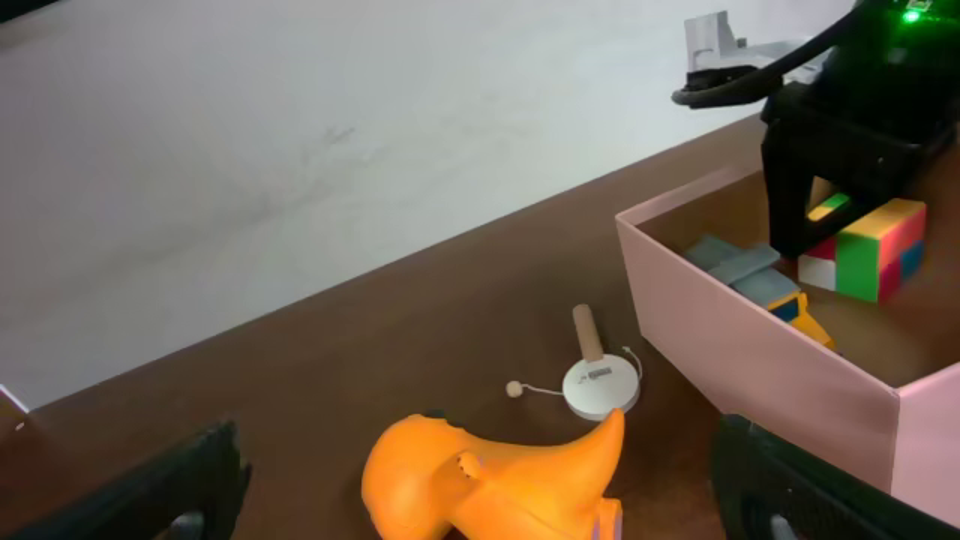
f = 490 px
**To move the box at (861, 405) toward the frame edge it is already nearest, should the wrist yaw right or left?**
left

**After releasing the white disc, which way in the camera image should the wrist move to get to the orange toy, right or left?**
left

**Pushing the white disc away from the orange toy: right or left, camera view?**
right

